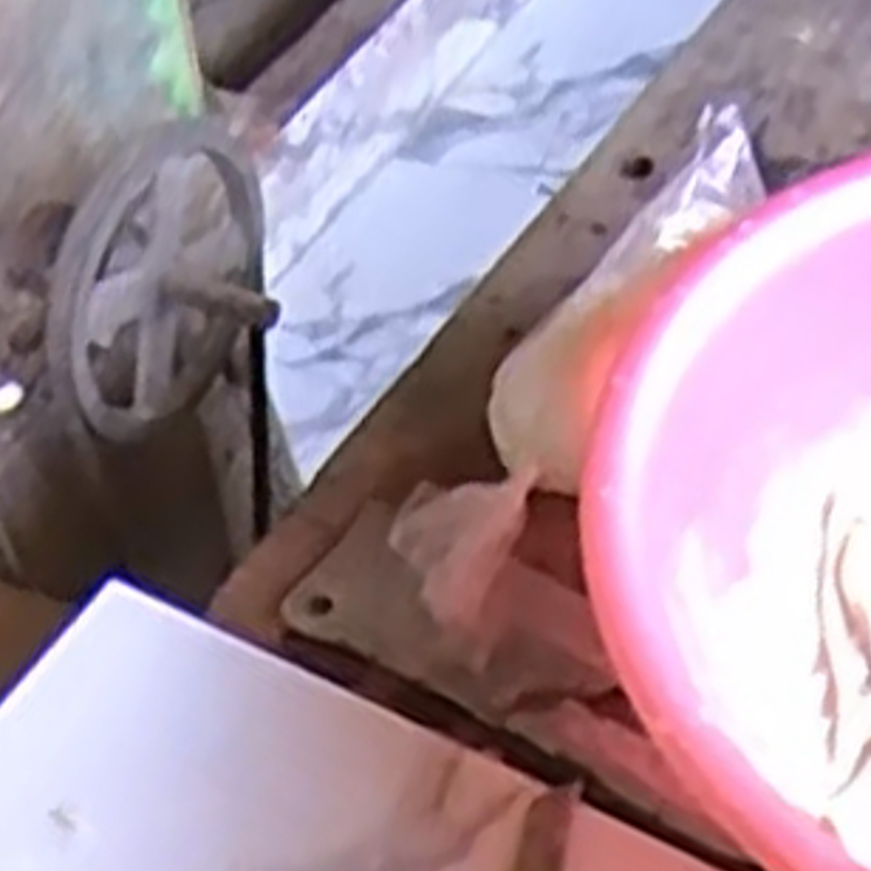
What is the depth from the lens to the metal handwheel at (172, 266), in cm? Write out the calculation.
Edges: (160, 126), (160, 428)
True span across the line of sight ≈ 18.7 cm
Span in pixels = 428 - 126 = 302 px
Focal length ≈ 1920 px
Depth = focal length * true span / span in pixels = 1920 * 18.7 / 302 = 118.9 cm
